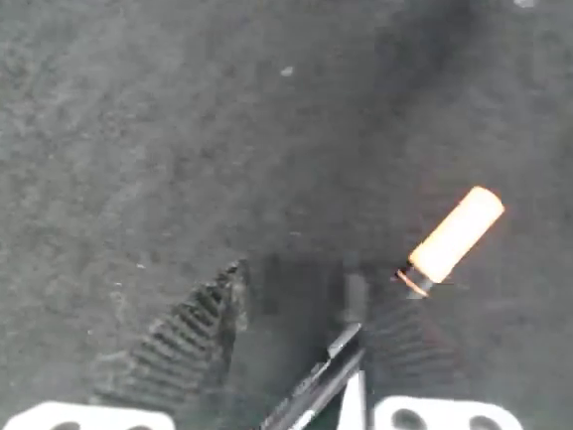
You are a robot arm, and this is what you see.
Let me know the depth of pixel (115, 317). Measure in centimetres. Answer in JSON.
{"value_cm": 13.4}
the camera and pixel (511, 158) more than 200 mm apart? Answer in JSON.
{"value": false}
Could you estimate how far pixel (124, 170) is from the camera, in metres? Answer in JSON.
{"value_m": 0.124}
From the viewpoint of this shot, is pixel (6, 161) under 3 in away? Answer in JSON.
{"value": false}
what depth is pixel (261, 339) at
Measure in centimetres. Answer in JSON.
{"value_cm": 13.4}
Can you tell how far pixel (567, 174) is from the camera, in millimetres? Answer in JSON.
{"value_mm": 118}
